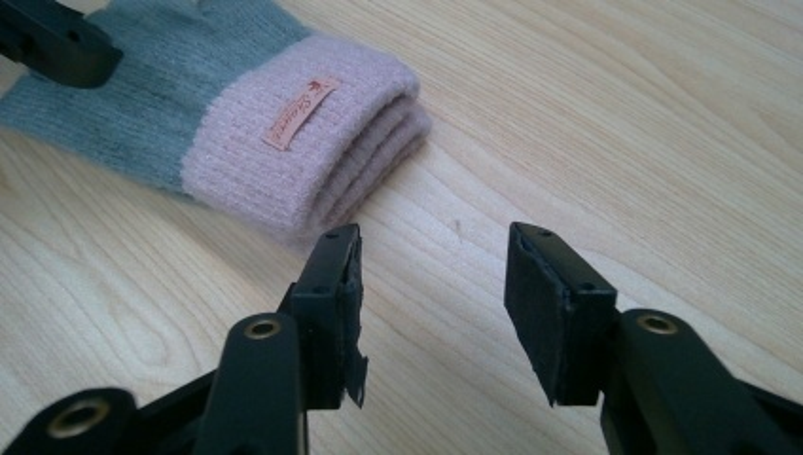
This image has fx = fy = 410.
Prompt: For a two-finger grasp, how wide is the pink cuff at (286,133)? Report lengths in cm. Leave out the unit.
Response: 7.8

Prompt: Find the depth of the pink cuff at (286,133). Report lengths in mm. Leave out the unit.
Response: 133

